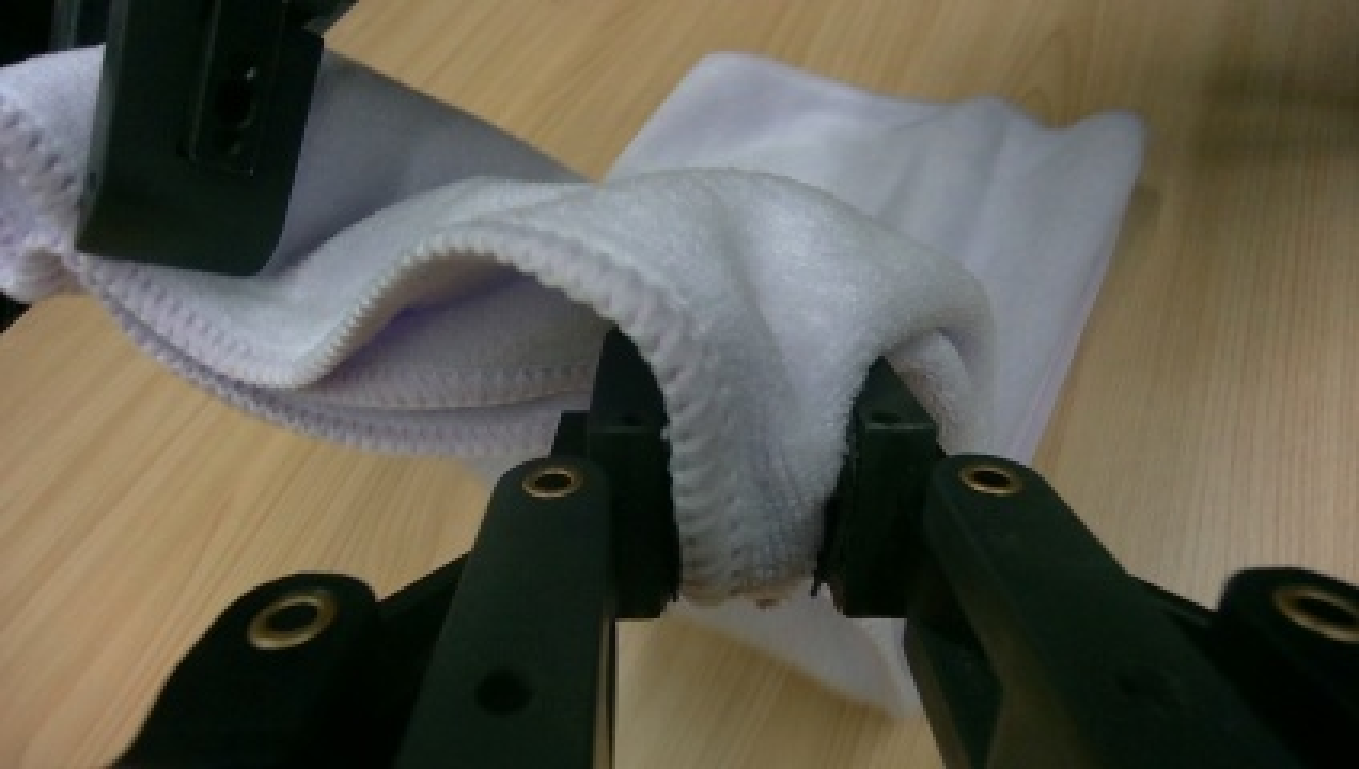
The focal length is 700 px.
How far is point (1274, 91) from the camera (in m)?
0.25
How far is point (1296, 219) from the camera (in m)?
0.22
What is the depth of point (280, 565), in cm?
24.6
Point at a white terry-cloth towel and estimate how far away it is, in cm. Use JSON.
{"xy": [408, 338], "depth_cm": 10.5}
